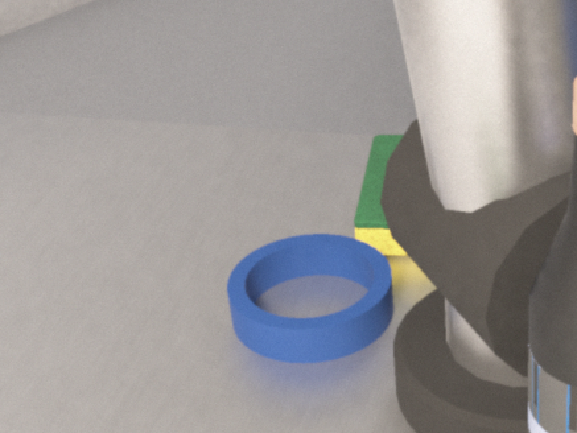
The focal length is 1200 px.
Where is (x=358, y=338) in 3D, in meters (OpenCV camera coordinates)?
(0.039, 0.069, 0.670)

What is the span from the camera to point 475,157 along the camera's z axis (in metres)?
0.515

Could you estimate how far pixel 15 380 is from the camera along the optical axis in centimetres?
68.5

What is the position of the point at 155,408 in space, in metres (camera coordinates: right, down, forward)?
(-0.072, 0.104, 0.651)

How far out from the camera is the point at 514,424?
56.2 cm

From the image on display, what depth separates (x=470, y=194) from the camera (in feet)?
1.735

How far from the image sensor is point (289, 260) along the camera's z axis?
73.5 cm

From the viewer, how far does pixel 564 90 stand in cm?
49.9

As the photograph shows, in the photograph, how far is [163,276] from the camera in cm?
75.9

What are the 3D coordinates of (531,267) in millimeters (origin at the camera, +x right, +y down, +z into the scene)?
(105, 22, 515)

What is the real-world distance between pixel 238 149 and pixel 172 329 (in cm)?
21.8

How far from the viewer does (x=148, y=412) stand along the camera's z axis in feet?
2.128

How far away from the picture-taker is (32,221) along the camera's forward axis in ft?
2.739
